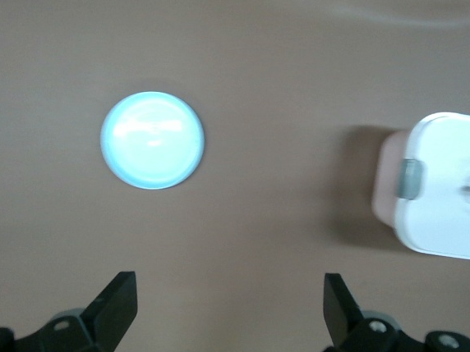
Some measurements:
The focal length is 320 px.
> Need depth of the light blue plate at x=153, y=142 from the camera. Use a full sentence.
Relative to the camera, the light blue plate at x=153, y=142 sits at a depth of 61.7 centimeters.
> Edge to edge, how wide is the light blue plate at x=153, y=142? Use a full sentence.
The true width of the light blue plate at x=153, y=142 is 19.3 centimeters.
